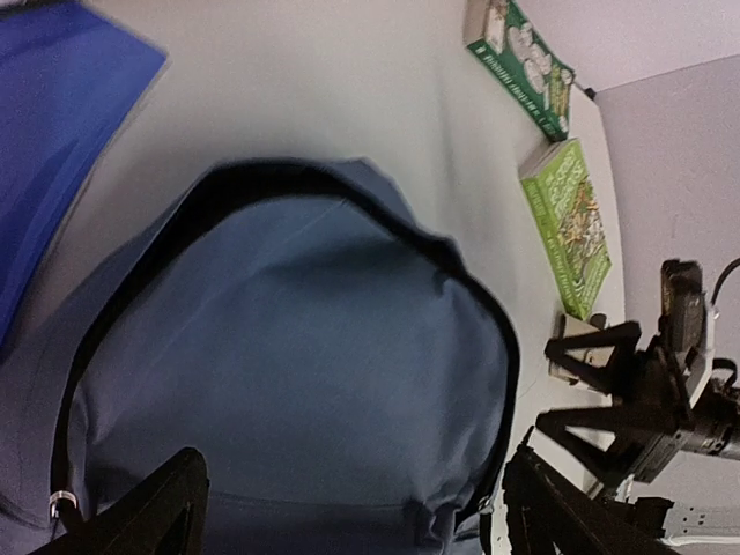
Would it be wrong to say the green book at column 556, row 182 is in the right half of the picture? no
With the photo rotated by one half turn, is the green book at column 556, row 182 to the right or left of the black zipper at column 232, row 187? left
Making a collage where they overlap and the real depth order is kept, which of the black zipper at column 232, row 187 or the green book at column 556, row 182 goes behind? the green book
